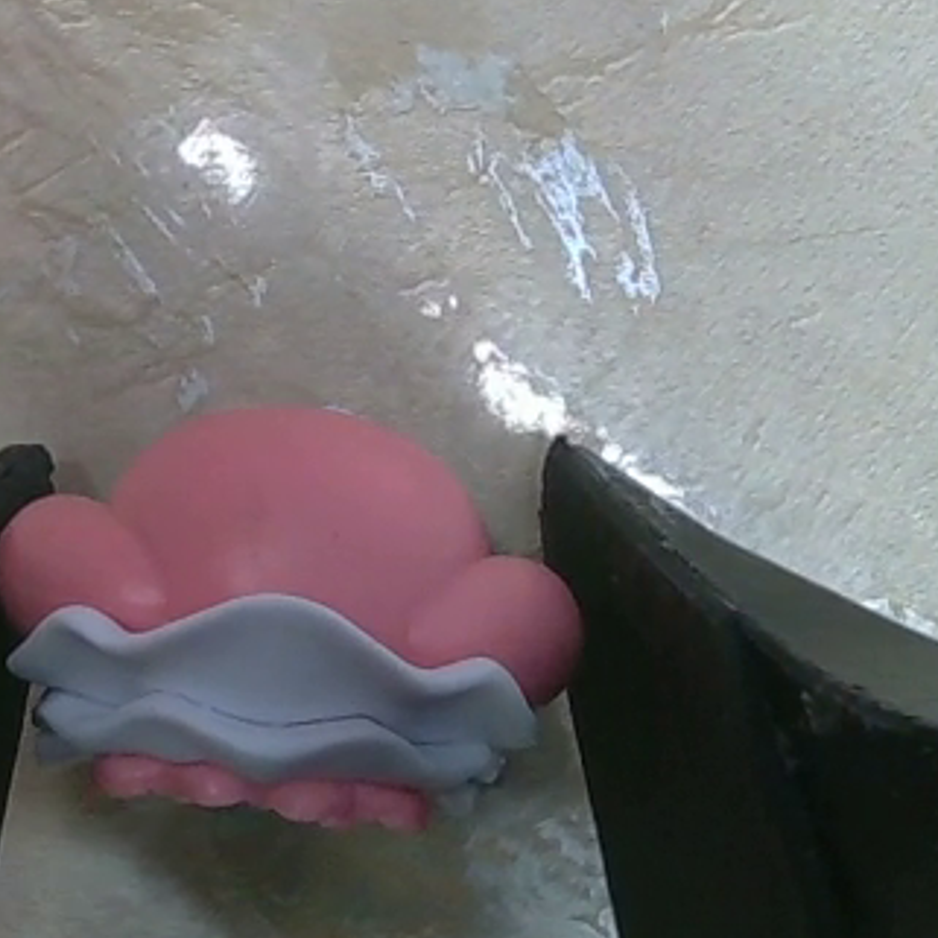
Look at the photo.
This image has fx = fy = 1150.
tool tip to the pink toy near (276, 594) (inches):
1.7
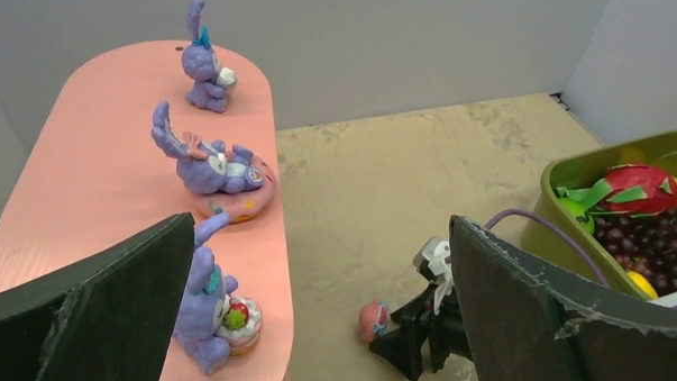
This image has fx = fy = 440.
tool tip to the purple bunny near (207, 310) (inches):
3.6
